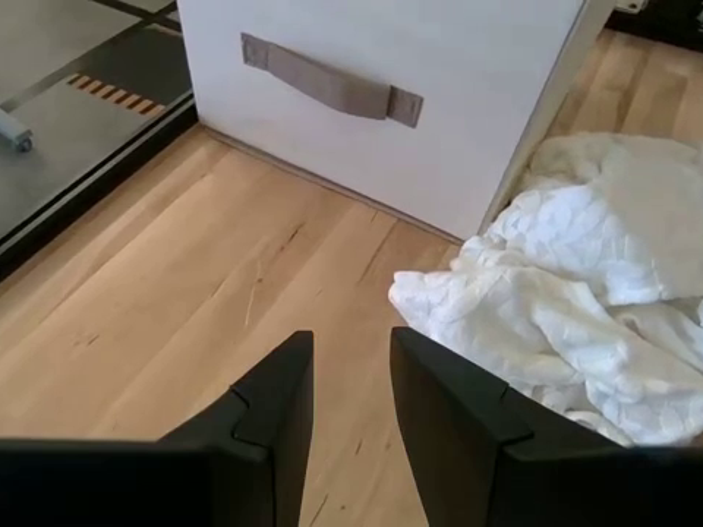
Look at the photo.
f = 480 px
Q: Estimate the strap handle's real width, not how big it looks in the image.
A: 2.6 cm
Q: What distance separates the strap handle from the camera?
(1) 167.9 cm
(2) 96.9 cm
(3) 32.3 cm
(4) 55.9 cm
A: (3)
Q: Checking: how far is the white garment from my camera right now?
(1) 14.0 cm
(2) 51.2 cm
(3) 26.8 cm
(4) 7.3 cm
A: (3)
